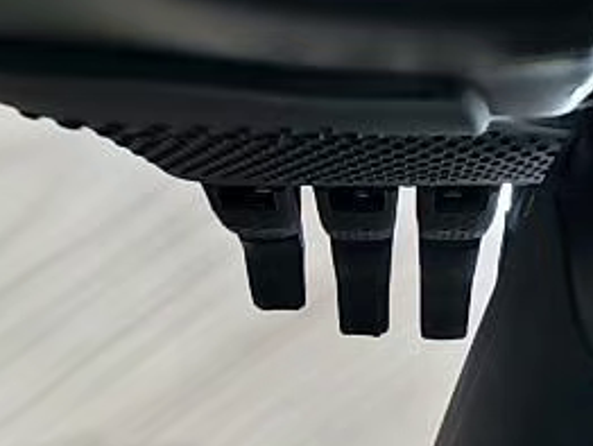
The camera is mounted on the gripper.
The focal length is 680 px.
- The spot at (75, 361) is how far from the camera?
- Approximately 0.228 meters.
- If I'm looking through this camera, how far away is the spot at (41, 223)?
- Approximately 0.222 meters.
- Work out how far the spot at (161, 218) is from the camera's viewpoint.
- Approximately 0.226 meters.
